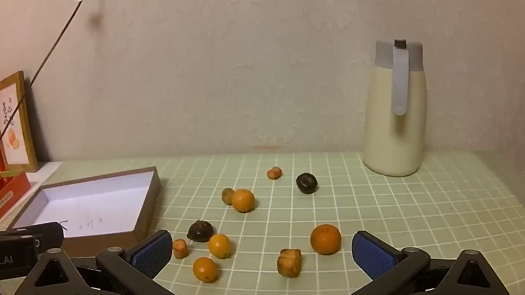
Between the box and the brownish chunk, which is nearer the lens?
brownish chunk

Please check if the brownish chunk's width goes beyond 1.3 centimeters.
Yes

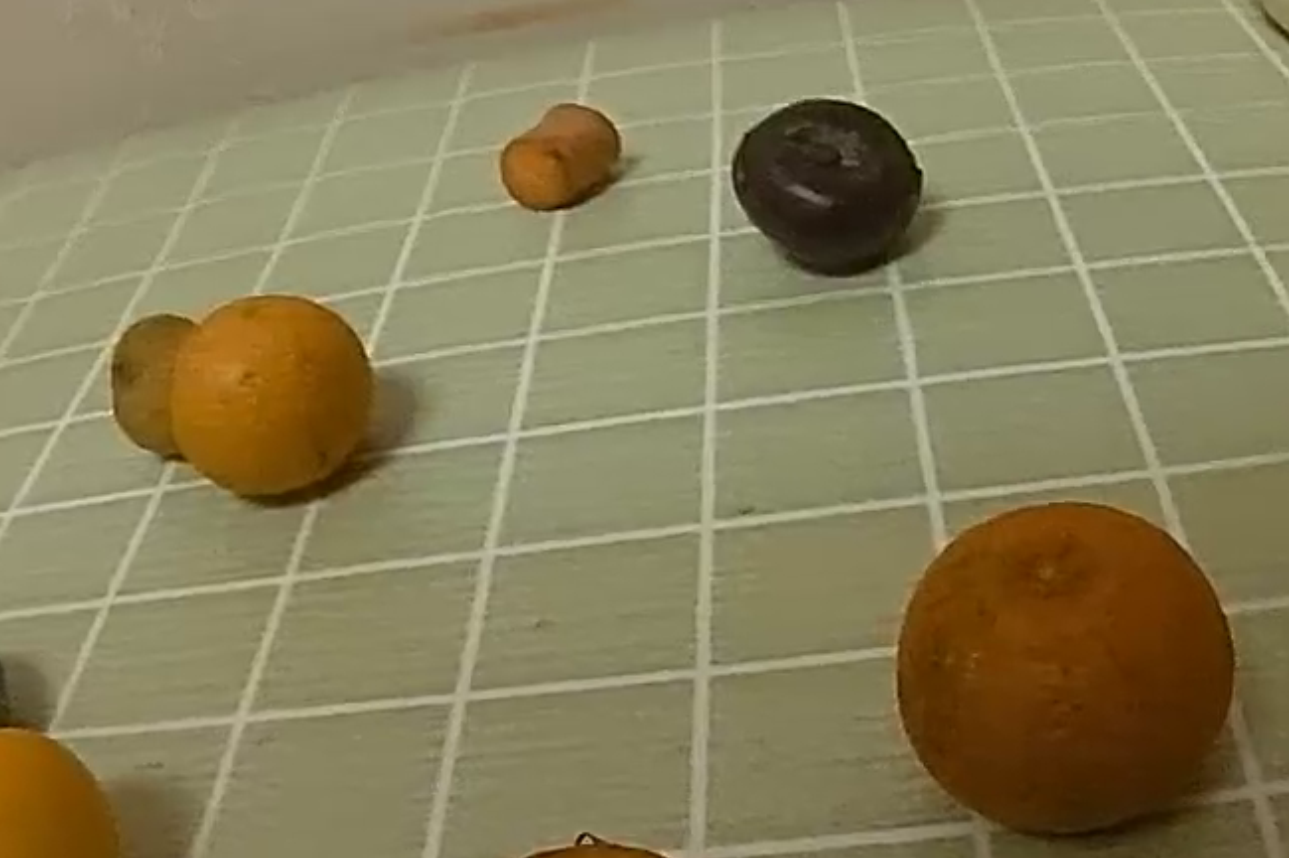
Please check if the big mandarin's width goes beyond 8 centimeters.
No

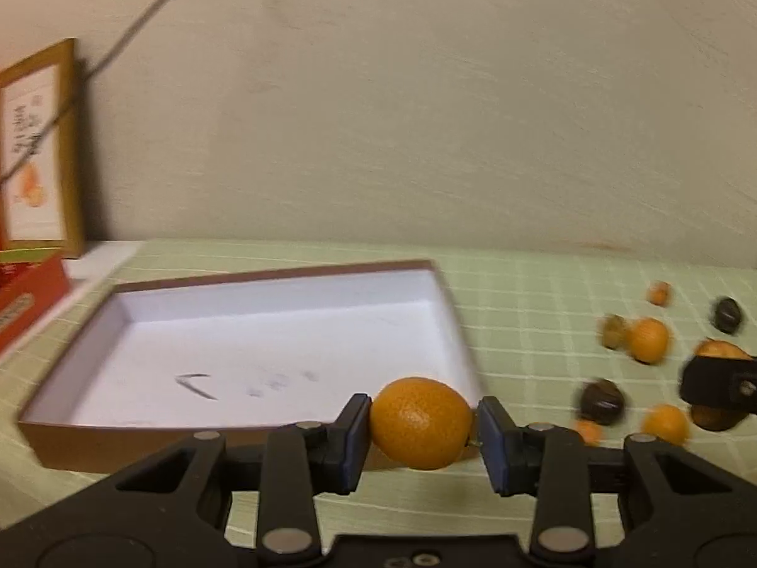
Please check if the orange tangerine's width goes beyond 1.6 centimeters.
Yes

